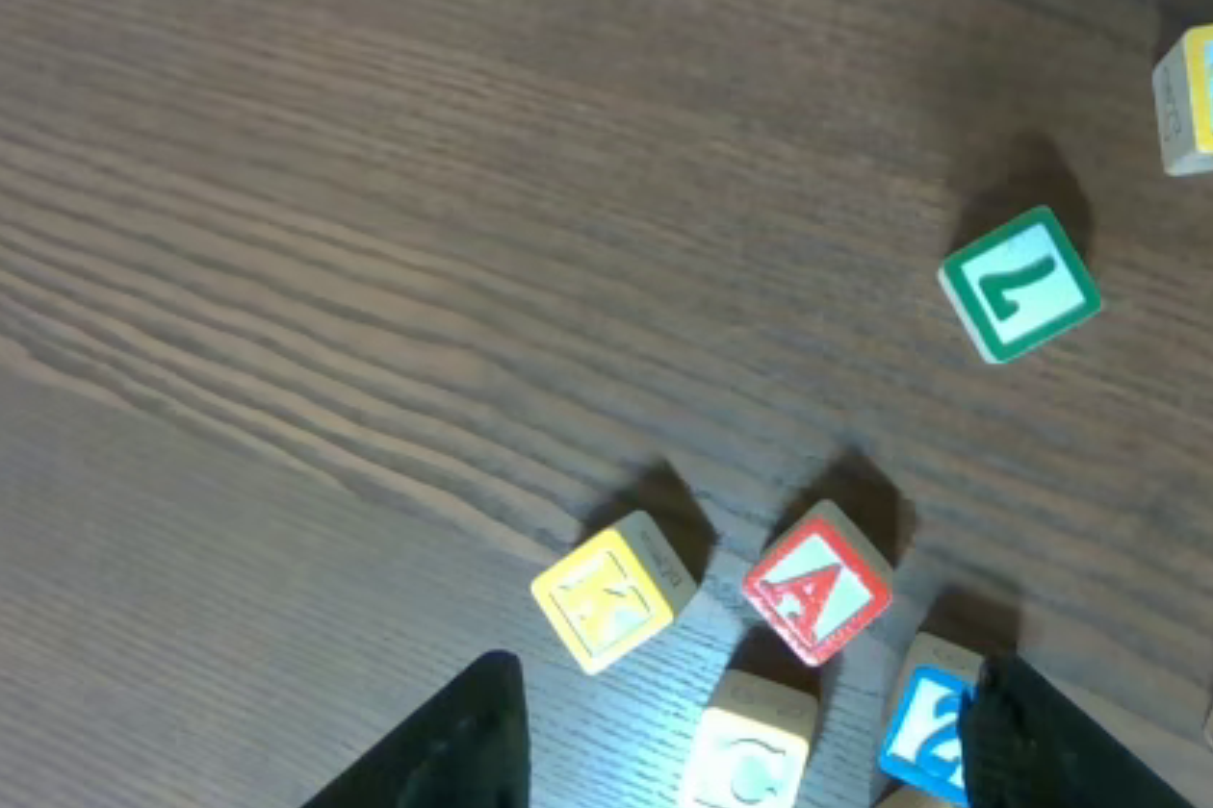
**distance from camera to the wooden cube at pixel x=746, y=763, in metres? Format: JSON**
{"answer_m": 0.245}

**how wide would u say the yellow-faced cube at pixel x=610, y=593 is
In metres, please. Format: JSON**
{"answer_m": 0.037}

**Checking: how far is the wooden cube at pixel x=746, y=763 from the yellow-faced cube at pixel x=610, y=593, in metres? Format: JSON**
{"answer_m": 0.057}

